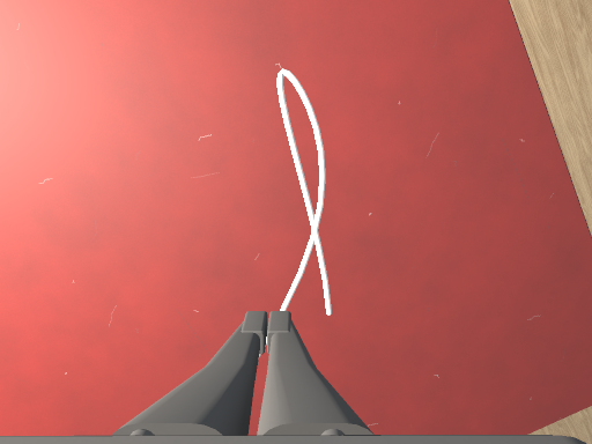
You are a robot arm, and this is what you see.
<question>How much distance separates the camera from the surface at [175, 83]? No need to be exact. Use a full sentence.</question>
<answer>The estimated depth of the surface at [175, 83] from the camera is 20 centimeters.</answer>
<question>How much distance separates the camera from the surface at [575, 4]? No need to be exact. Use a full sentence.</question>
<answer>The estimated depth of the surface at [575, 4] from the camera is 93 centimeters.</answer>
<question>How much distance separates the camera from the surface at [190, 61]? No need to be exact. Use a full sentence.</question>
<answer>The estimated depth of the surface at [190, 61] from the camera is 20 centimeters.</answer>
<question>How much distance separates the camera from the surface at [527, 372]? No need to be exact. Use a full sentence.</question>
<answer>The estimated depth of the surface at [527, 372] from the camera is 25 centimeters.</answer>
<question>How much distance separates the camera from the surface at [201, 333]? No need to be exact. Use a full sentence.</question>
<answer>The estimated depth of the surface at [201, 333] from the camera is 24 centimeters.</answer>
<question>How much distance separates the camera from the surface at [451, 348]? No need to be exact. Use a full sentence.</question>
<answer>The estimated depth of the surface at [451, 348] from the camera is 25 centimeters.</answer>
